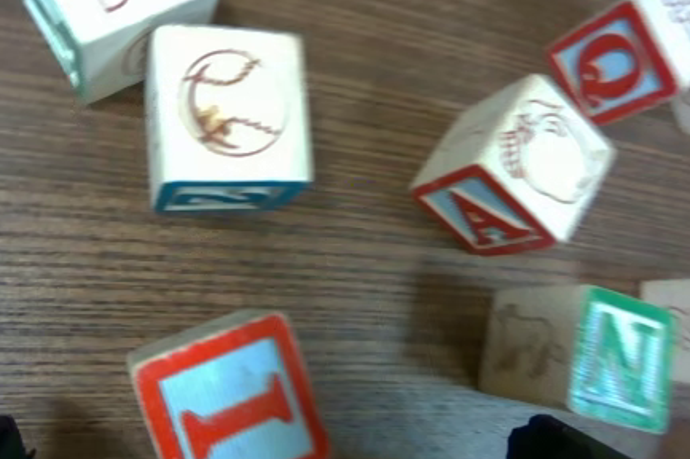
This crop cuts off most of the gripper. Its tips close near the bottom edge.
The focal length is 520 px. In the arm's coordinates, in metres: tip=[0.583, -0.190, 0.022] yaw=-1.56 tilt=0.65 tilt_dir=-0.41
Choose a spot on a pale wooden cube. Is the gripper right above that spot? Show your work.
Pale wooden cube: pixel (580, 340)
Spot straight below the gripper: (272, 443)
Error right in the image ≈ 0.072 m
Error up in the image ≈ 0.019 m
Image right, in the arm's axes = (cos(yaw), sin(yaw)) = (cos(-1.56), sin(-1.56)) = (0.011, -1.000)
Image up, in the arm's axes = (-sin(yaw), cos(yaw)) = (1.000, 0.011)
Move = error right × image right + error up × image up = 0.072 × (0.011, -1.000) + 0.019 × (1.000, 0.011) = (0.020, -0.072) m
New position = tip + move = (0.583, -0.190) + (0.020, -0.072) = (0.603, -0.262) m
Distance to move = √(0.020² + (-0.072)²) = 0.075 m
Lined up (within 0.02 m)? 0.075 ≥ 0.02, so no
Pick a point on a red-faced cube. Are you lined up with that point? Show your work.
Red-faced cube: pixel (636, 54)
Spot straight below the gripper: (272, 443)
Error right in the image ≈ 0.105 m
Error up in the image ≈ 0.097 m
Image right, in the arm's axes = (cos(yaw), sin(yaw)) = (cos(-1.56), sin(-1.56)) = (0.011, -1.000)
Image up, in the arm's axes = (-sin(yaw), cos(yaw)) = (1.000, 0.011)
Move = error right × image right + error up × image up = 0.105 × (0.011, -1.000) + 0.097 × (1.000, 0.011) = (0.098, -0.104) m
New position = tip + move = (0.583, -0.190) + (0.098, -0.104) = (0.681, -0.294) m
Distance to move = √(0.098² + (-0.104)²) = 0.143 m
Lined up (within 0.02 m)? 0.143 ≥ 0.02, so no
